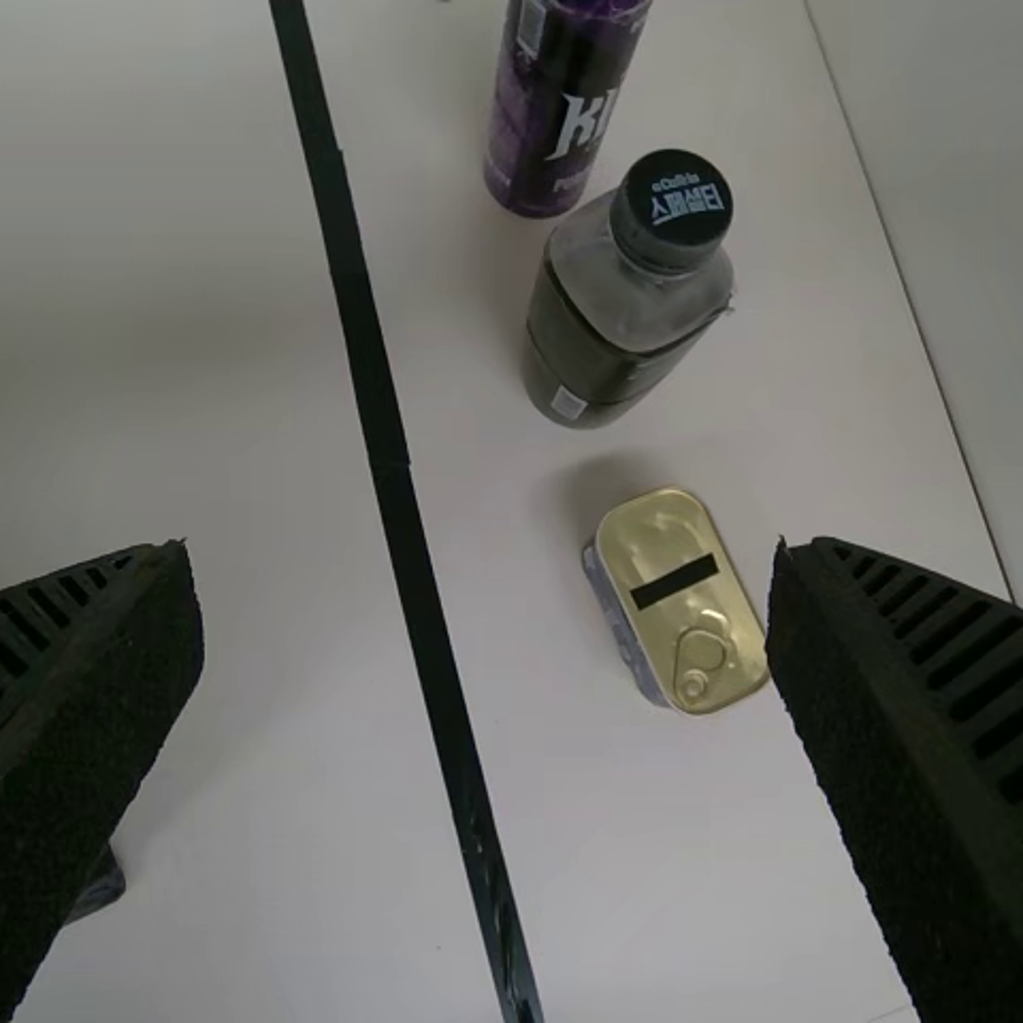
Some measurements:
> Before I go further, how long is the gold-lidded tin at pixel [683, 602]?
0.100 m
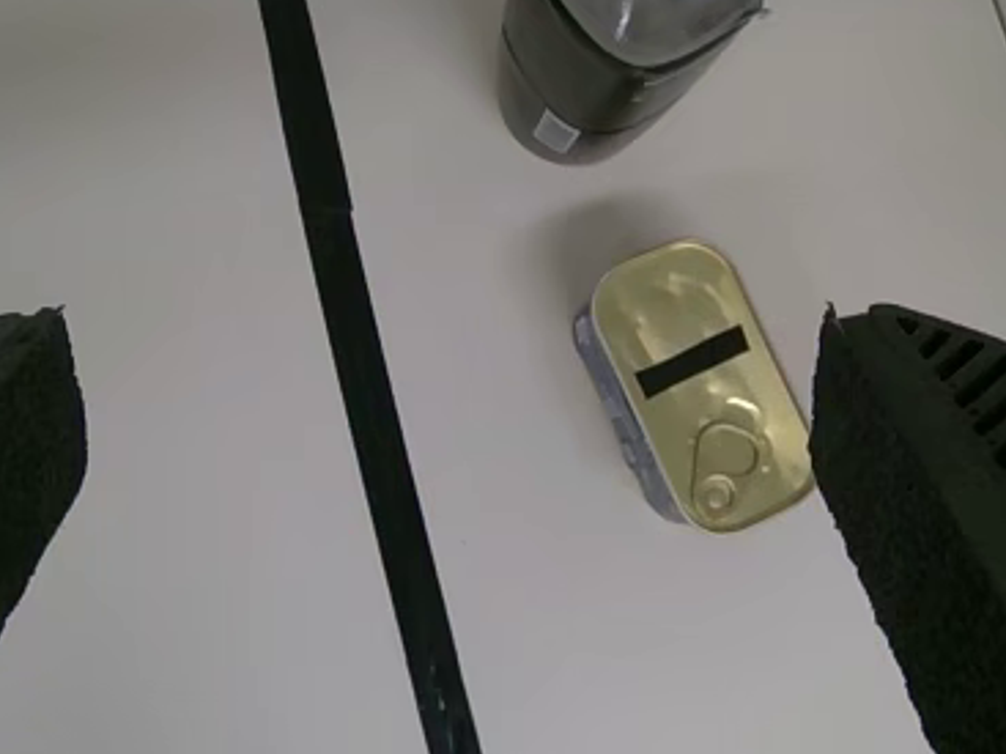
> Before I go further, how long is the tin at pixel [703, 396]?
0.101 m
